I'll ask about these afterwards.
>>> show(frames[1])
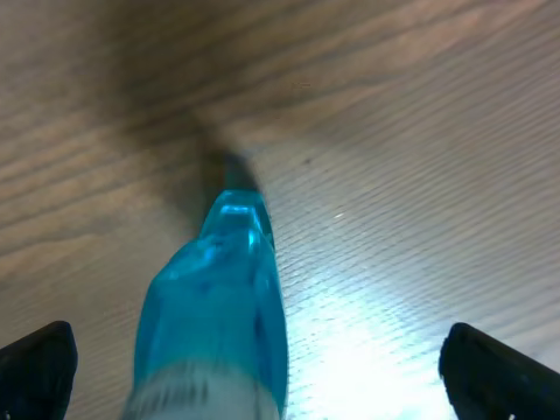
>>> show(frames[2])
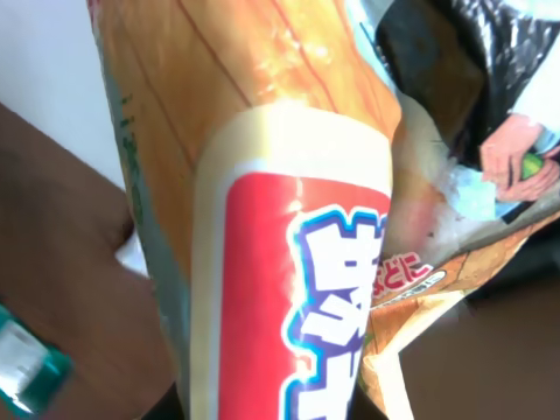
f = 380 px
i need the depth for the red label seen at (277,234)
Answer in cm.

5.5 centimetres

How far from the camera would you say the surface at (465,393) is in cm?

95.5 centimetres

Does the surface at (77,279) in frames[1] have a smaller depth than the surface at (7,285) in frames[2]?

Yes

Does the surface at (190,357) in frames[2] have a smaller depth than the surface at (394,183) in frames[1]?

Yes

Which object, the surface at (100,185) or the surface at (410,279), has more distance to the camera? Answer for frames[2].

The surface at (100,185)

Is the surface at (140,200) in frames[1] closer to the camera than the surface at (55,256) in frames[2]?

Yes

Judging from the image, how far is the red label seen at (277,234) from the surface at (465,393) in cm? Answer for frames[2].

110.5 centimetres

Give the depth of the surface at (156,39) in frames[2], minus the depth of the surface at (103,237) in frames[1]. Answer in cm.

-15.6 centimetres

